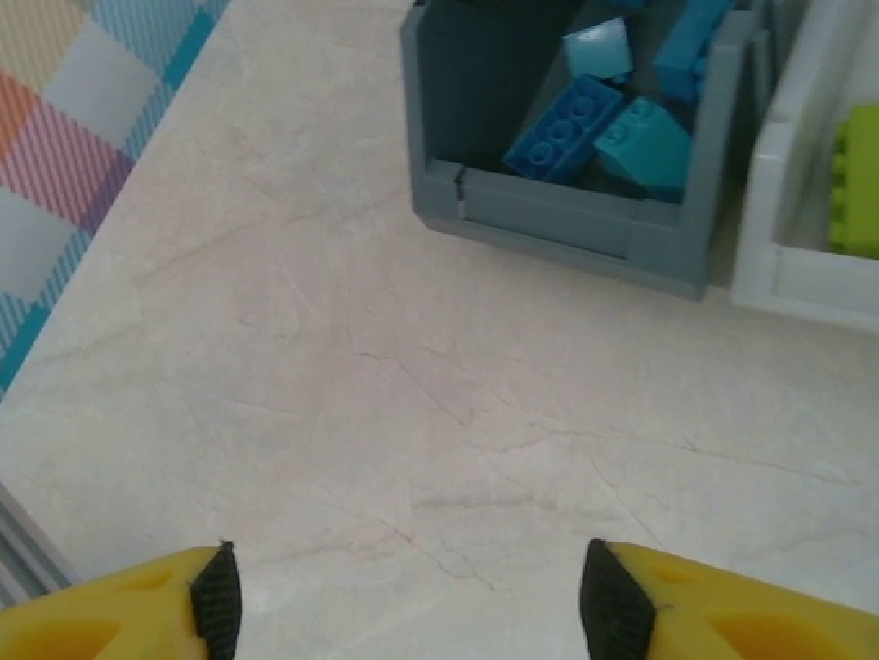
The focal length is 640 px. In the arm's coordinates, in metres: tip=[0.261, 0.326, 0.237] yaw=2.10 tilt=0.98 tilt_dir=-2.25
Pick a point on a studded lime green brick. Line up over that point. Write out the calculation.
Studded lime green brick: at (870, 157)
Spot straight below the gripper: (651, 610)
Error right in the image ≈ 0.118 m
Error up in the image ≈ 0.165 m
Image right, in the arm's axes = (cos(yaw), sin(yaw)) = (cos(2.10), sin(2.10)) = (-0.505, 0.863)
Image up, in the arm's axes = (-sin(yaw), cos(yaw)) = (-0.863, -0.505)
Move = error right × image right + error up × image up = 0.118 × (-0.505, 0.863) + 0.165 × (-0.863, -0.505) = (-0.202, 0.019) m
Goal = tip + move = (0.261, 0.326) + (-0.202, 0.019) = (0.059, 0.345) m
Length of the move = √((-0.202)² + 0.019²) = 0.203 m
Already lined up (within 0.02 m)? 0.203 ≥ 0.02, so no
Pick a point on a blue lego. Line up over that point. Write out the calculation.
Blue lego: at (554, 149)
Spot straight below the gripper: (651, 610)
Error right in the image ≈ -0.009 m
Error up in the image ≈ 0.228 m
Image right, in the arm's axes = (cos(yaw), sin(yaw)) = (cos(2.10), sin(2.10)) = (-0.505, 0.863)
Image up, in the arm's axes = (-sin(yaw), cos(yaw)) = (-0.863, -0.505)
Move = error right × image right + error up × image up = -0.009 × (-0.505, 0.863) + 0.228 × (-0.863, -0.505) = (-0.192, -0.123) m
Goal = tip + move = (0.261, 0.326) + (-0.192, -0.123) = (0.069, 0.203) m
Length of the move = √((-0.192)² + (-0.123)²) = 0.228 m
Already lined up (within 0.02 m)? 0.228 ≥ 0.02, so no
